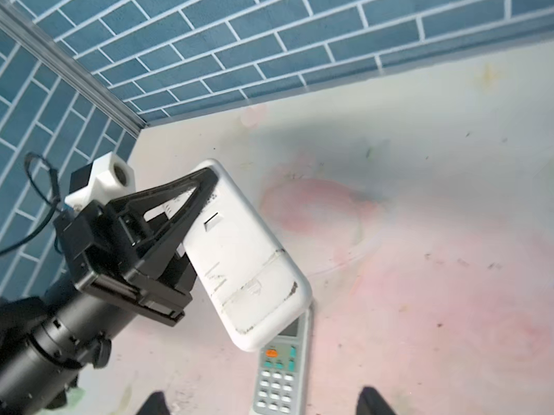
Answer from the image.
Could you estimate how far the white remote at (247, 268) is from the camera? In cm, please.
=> Roughly 21.8 centimetres
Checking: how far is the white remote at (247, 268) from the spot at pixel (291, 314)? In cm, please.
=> Roughly 3.8 centimetres
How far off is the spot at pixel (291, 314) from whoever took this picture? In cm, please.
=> Roughly 20.3 centimetres
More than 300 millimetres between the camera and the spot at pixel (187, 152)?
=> Yep
